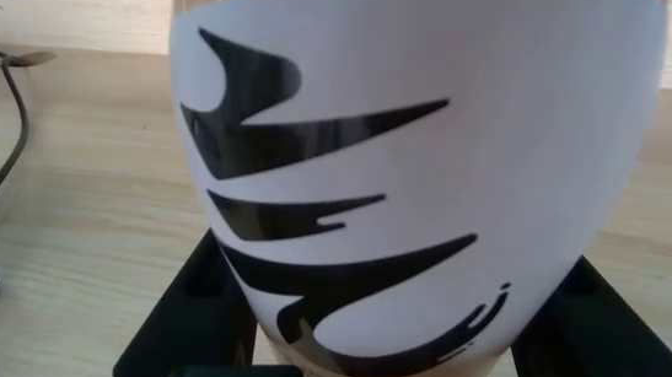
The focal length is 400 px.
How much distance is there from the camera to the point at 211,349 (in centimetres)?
7.1

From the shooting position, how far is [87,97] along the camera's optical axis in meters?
0.394

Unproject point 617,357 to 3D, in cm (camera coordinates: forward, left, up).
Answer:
(6.7, -4.8, -2.9)

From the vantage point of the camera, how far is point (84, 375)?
0.180 metres

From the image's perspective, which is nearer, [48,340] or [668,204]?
[48,340]

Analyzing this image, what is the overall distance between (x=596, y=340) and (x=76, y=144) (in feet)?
1.212

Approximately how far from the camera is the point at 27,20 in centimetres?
48.9

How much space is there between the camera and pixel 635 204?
0.837 feet

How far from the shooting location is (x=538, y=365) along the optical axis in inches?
3.22

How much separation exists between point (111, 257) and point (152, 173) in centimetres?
7.9

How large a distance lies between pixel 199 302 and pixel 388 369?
0.039 metres

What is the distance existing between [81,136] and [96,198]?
0.094m

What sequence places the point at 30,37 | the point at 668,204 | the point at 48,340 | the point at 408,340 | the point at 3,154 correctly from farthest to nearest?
the point at 30,37
the point at 3,154
the point at 668,204
the point at 48,340
the point at 408,340

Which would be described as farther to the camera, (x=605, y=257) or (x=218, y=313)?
(x=605, y=257)

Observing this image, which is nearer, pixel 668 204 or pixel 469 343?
pixel 469 343

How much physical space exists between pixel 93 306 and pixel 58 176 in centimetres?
13.8

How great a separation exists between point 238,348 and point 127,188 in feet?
0.784

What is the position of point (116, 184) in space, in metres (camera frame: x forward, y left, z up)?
(0.287, 0.155, 0.002)

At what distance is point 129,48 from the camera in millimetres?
481

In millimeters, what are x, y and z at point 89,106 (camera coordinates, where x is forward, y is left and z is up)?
(378, 230, 77)

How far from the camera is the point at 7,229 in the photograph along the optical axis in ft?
0.841

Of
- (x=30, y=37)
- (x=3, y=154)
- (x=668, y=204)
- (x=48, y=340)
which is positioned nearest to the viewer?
(x=48, y=340)

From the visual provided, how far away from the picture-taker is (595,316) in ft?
0.248
